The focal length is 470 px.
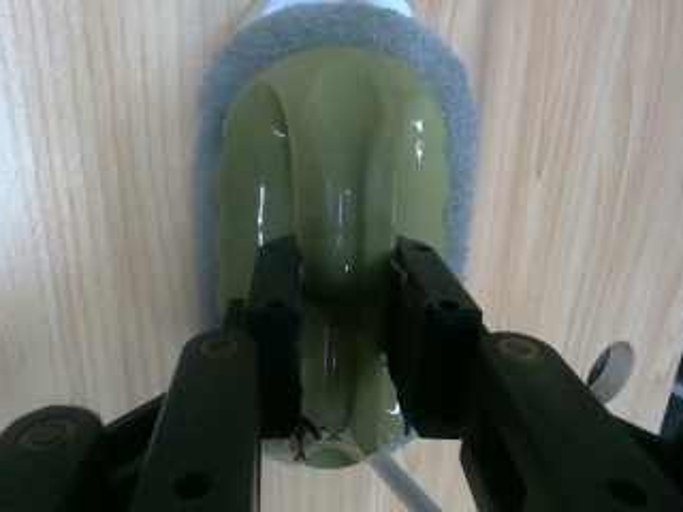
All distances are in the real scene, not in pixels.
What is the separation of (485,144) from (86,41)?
0.172m

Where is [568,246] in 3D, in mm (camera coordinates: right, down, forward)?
(129, -6, 278)

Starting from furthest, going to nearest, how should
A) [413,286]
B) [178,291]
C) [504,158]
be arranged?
[504,158] → [178,291] → [413,286]

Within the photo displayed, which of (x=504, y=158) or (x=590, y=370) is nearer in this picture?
(x=504, y=158)

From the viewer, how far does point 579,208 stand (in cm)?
27.3

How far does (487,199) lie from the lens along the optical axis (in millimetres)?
237

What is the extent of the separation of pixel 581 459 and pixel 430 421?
0.032 meters

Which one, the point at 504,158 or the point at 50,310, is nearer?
the point at 50,310

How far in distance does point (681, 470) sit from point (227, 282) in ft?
0.279

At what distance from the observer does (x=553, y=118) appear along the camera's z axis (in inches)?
9.55

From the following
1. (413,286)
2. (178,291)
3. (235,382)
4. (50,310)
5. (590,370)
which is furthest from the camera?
(590,370)

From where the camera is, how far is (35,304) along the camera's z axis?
5.82 inches

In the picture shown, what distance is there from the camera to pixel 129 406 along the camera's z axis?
17.5 cm

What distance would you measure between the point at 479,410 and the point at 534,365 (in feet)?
0.038

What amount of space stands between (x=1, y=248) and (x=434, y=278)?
13.7 cm

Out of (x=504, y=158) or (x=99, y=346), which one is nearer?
(x=99, y=346)

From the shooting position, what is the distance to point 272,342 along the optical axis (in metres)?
0.075

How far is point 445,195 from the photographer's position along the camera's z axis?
0.354 ft

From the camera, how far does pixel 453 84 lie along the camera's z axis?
10.7 centimetres

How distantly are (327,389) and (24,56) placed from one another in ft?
0.426

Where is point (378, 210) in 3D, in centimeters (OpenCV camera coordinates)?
(0.7, -0.9, 9.2)

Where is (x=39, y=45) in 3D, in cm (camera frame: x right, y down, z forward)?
(-9.0, -6.3, 12.9)

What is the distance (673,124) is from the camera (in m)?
0.292
